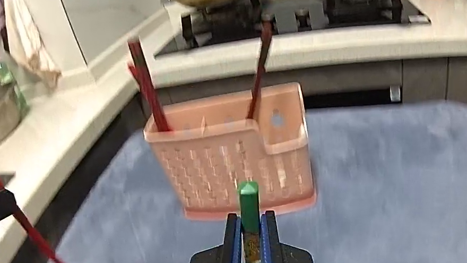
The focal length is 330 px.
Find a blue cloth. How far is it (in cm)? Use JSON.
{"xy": [419, 213], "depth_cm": 36.8}
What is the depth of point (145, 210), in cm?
48.9
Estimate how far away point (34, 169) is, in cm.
55.3
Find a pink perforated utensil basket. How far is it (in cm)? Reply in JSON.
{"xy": [213, 149], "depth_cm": 37.2}
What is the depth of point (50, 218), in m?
0.536
